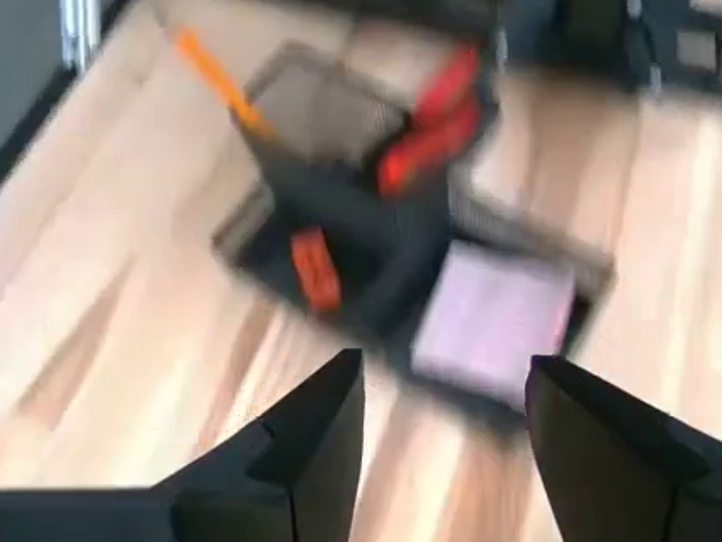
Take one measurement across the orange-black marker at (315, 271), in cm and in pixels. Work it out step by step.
True size: about 5.6 cm
Edge pixels: (302, 229), (329, 312)
Size in pixels = sqrt((329 - 302)^2 + (312 - 229)^2) = 87 px
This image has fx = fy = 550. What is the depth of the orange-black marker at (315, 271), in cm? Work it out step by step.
Depth = focal length * true size / size in pixels = 550 * 5.6 / 87 = 35.4 cm
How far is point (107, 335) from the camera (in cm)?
33.9
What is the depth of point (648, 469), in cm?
6.3
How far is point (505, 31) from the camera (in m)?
0.39
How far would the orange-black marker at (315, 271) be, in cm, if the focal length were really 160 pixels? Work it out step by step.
Depth = focal length * true size / size in pixels = 160 * 5.6 / 87 = 10.3 cm
